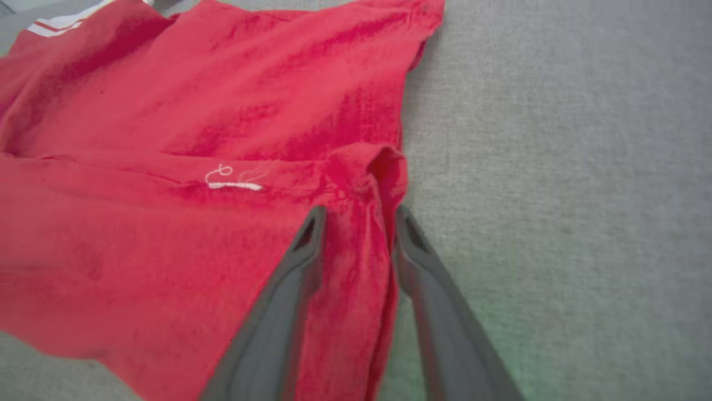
**Question:** Please report the distance between the lens and the spot at <331, 357>.
**Answer:** 3.8 inches

**Question:** How far would I have to move to get from the spot at <653, 94> to the spot at <474, 79> in a straight line?
**Answer:** 3.3 inches

**Question:** Would the spot at <62, 175> be more than 14 inches from the camera in this shot?
**Answer:** No

**Question:** what is distance of the spot at <474, 79> to the camera
**Answer:** 5.4 inches

**Question:** If I'm looking through this camera, how far away is the spot at <106, 308>?
**Answer:** 4.6 inches

**Question:** How much distance separates the camera from the spot at <98, 340>?
**Answer:** 4.4 inches

**Question:** Say the depth of the spot at <92, 353>.
**Answer:** 4.3 inches

